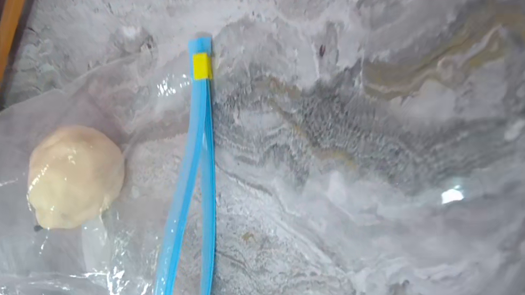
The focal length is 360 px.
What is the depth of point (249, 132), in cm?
20.9
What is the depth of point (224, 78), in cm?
21.6
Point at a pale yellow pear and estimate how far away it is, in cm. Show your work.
Location: (76, 176)
Endpoints: (76, 125), (76, 228)
Apparent size = 228 - 125 = 103 px
True size ~ 7.5 cm
Depth = focal length * true size / apparent size = 360 * 7.5 / 103 = 26.2 cm
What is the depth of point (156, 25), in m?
0.250
